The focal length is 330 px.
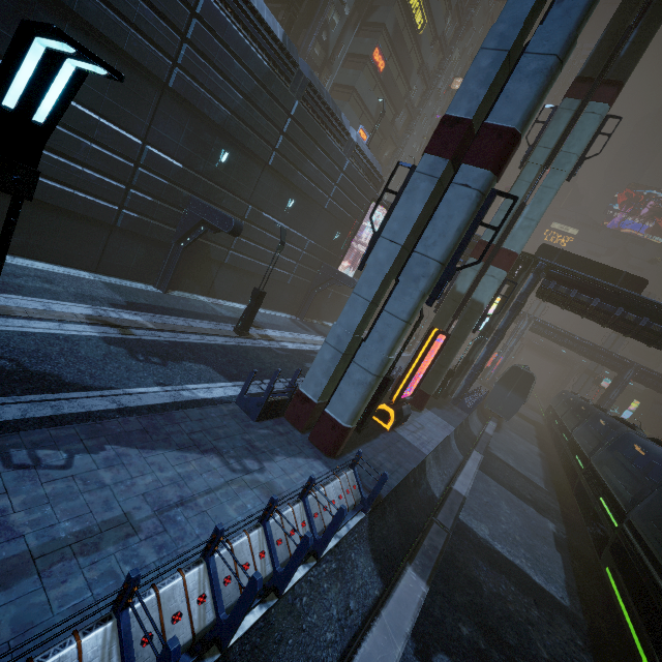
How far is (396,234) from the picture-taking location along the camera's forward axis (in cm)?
951

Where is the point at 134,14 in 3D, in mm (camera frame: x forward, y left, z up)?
(11391, 6745, 10874)

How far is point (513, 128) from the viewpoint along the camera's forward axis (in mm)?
8180

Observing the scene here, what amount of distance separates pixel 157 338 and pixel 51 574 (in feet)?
27.7

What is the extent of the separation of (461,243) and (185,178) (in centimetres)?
1300

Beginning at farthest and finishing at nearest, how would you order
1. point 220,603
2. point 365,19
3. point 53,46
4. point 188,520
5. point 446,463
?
1. point 365,19
2. point 446,463
3. point 188,520
4. point 220,603
5. point 53,46

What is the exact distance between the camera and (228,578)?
15.9 feet

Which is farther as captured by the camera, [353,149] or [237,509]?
[353,149]

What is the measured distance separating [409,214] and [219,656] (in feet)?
32.2

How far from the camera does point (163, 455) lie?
7.10m

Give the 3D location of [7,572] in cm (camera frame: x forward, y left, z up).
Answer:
(416, 406, -304)

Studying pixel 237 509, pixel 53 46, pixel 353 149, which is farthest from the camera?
pixel 353 149

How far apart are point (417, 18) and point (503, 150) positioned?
37539mm

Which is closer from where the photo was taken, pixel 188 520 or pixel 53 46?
pixel 53 46

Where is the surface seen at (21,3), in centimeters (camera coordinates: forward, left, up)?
(965, 903, 954)

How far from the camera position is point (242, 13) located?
14.2m

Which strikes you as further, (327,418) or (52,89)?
(327,418)

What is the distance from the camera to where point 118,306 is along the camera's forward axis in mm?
12688

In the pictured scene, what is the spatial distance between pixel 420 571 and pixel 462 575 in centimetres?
286

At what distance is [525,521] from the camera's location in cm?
1549

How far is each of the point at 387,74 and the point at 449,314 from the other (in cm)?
3051

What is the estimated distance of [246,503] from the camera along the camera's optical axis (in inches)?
276

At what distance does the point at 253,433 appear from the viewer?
30.9 feet
